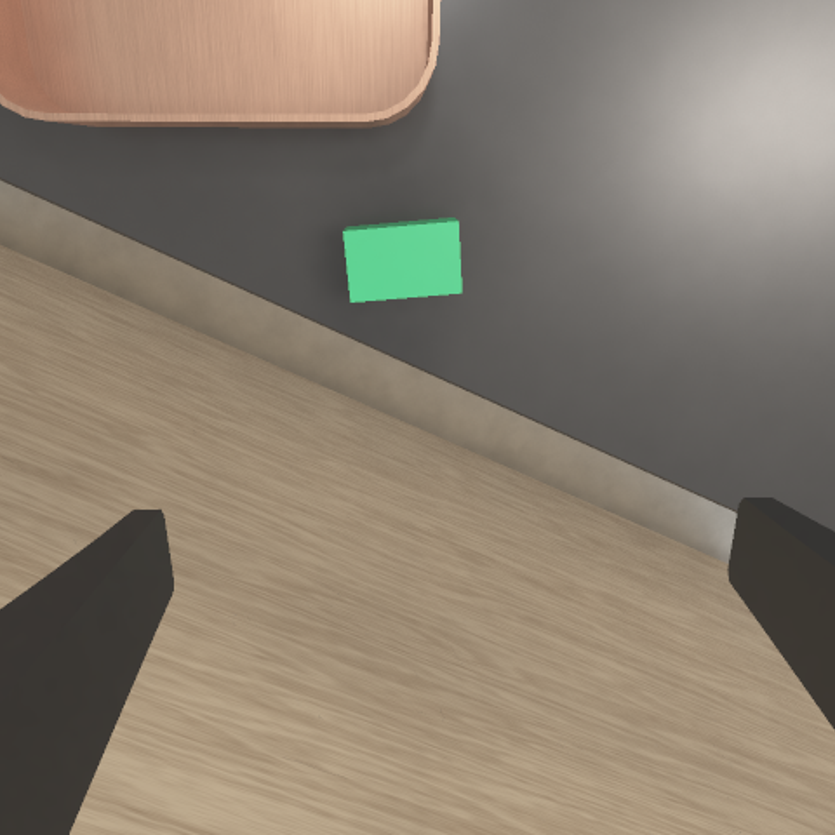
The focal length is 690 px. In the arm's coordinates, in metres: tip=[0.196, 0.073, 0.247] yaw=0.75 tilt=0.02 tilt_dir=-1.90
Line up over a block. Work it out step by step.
Block: pixel (402, 260)
Going straight down, the gripper lands at: (415, 289)
Error right in the picture ≈ -0.007 m
Error up in the picture ≈ 0.016 m
Picture right, in the arm's axes = (cos(yaw), sin(yaw)) = (cos(0.75), sin(0.75)) = (0.732, 0.682)
Picture up, in the arm's axes = (-sin(yaw), cos(yaw)) = (-0.682, 0.732)
Move = error right × picture right + error up × picture up = -0.007 × (0.732, 0.682) + 0.016 × (-0.682, 0.732) = (-0.016, 0.007) m
New position = tip + move = (0.196, 0.073) + (-0.016, 0.007) = (0.180, 0.080) m
Length of the move = √((-0.016)² + 0.007²) = 0.017 m
Already lined up (within 0.02 m)? 0.017 < 0.02, so yes
